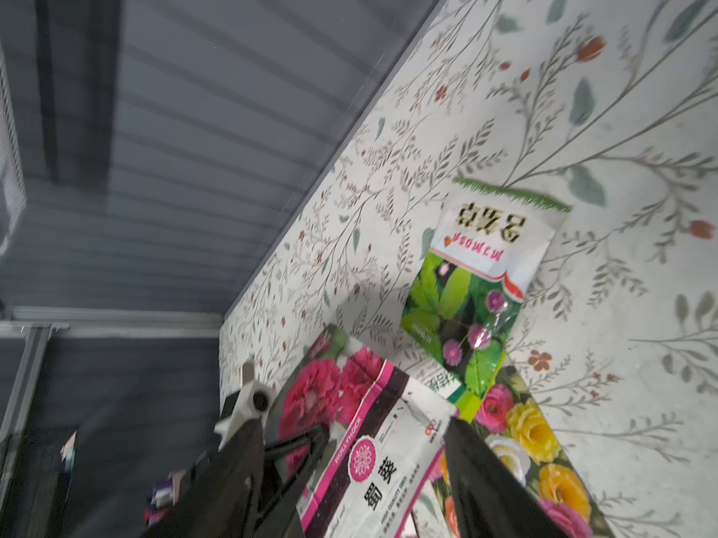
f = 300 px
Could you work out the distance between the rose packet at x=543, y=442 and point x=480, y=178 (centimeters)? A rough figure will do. ~19 cm
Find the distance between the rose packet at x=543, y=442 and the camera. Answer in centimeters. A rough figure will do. ~20 cm
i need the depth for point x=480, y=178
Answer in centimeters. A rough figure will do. ~26 cm
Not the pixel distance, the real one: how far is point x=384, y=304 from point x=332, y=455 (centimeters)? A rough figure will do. ~16 cm
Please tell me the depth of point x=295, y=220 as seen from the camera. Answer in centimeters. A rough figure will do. ~55 cm
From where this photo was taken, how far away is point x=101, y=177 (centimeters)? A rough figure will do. ~44 cm
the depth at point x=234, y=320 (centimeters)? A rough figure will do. ~76 cm
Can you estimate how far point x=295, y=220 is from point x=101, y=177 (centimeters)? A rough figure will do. ~29 cm
